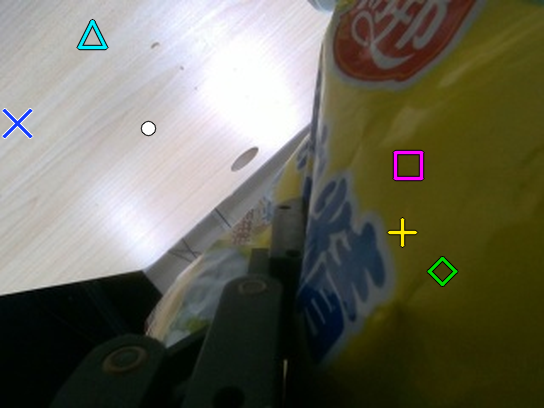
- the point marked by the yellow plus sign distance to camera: 0.063 m
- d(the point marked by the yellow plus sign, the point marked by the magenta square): 0.012 m
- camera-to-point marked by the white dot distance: 0.312 m
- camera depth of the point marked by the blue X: 0.239 m
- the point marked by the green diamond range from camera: 0.056 m
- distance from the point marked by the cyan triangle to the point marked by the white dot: 0.098 m
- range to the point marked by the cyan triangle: 0.221 m
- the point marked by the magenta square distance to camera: 0.064 m
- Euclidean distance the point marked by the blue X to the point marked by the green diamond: 0.267 m
